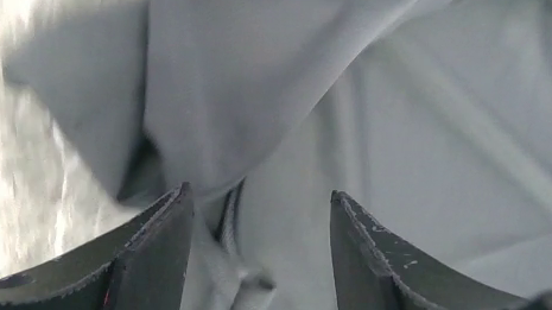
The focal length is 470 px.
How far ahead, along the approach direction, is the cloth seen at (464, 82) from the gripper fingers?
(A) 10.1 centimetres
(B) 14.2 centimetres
B
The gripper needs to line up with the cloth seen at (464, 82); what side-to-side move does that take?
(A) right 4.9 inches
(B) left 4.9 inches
A
